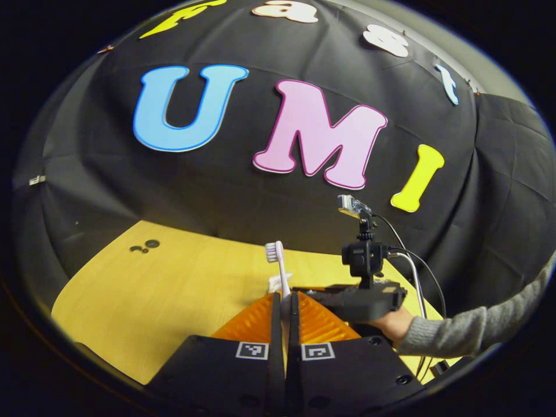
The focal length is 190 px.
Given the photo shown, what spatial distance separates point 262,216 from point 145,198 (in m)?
0.419

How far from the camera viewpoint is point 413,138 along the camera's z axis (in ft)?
1.564

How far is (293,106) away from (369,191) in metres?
0.391

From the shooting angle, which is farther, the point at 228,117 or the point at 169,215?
the point at 169,215

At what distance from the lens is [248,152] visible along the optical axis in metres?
0.485

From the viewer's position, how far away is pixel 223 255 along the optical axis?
55.3 centimetres

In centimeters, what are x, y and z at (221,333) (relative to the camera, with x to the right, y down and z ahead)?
(-3.2, 7.7, 7.6)

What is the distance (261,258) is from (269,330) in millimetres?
522

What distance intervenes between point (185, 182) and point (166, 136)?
17.1 centimetres

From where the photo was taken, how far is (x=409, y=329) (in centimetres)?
14.9

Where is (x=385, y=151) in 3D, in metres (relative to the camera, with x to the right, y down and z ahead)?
(0.343, -0.214, 0.501)

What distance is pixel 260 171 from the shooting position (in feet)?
1.698

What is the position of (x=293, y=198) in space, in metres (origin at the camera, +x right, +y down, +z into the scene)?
(0.047, -0.034, 0.570)

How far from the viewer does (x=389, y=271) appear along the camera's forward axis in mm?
649

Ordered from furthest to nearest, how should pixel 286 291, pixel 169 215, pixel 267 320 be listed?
1. pixel 169 215
2. pixel 286 291
3. pixel 267 320

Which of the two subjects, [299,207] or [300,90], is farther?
[299,207]

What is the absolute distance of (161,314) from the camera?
26.9 centimetres

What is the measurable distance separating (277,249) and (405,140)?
61.2 cm

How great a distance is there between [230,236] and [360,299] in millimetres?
515

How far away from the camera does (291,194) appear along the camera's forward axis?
0.561m

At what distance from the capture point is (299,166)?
516 mm

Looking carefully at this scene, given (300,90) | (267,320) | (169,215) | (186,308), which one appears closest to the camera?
(267,320)

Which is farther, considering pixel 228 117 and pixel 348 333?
pixel 228 117
